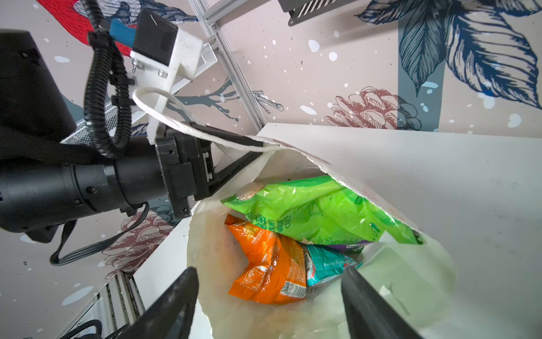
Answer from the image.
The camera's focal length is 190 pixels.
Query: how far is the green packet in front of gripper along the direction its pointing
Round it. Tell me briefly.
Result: It's 0.14 m.
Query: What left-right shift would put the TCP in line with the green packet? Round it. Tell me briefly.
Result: Around 0.05 m to the right.
